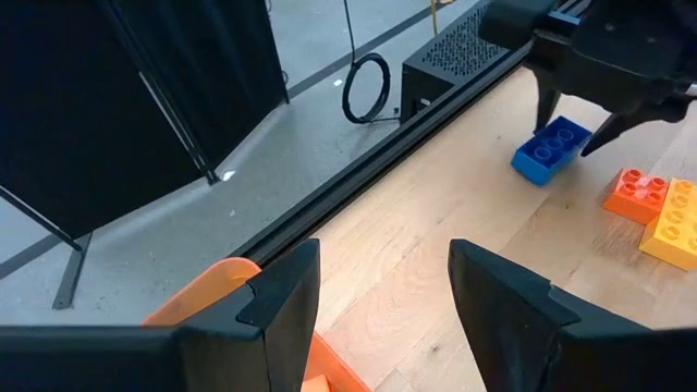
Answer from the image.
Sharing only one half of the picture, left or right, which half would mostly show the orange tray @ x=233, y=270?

left

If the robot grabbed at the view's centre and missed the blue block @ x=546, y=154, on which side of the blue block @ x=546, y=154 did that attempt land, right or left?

left

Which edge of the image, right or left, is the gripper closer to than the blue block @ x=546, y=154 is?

left

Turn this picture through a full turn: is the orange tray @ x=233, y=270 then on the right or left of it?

left

